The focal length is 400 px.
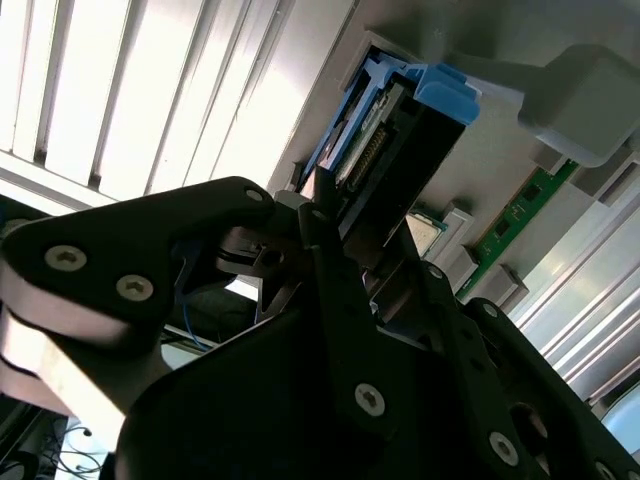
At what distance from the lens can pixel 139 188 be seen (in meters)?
0.289

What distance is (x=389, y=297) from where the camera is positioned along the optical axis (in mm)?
128

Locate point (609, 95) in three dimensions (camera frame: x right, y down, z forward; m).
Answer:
(0.085, -0.041, 0.114)

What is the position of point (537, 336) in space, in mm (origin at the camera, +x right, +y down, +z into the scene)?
(189, 86, 339)

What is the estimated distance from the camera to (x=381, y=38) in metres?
0.227

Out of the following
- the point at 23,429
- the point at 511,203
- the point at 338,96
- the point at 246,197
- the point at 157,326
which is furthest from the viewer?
the point at 23,429

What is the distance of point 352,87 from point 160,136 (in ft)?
0.443

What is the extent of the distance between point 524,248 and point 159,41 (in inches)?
11.24

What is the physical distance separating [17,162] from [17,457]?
1.489 meters

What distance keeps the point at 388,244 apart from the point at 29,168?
0.923 ft

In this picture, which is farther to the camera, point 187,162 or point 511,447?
point 187,162

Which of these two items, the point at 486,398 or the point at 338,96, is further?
the point at 338,96

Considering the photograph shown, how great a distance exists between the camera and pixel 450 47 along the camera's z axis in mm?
233

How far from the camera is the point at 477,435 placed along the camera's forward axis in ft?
0.221

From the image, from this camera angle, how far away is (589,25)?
224 millimetres

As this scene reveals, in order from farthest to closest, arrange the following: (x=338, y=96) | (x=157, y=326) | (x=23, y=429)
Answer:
(x=23, y=429) > (x=338, y=96) > (x=157, y=326)

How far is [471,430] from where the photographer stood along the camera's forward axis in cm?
6.8

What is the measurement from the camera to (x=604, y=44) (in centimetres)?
22.8

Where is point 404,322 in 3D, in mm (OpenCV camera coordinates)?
(25, 25, 114)

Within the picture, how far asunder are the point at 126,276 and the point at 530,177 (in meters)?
0.268

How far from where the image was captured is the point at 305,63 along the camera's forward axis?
0.244 metres

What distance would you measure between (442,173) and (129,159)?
0.218 m
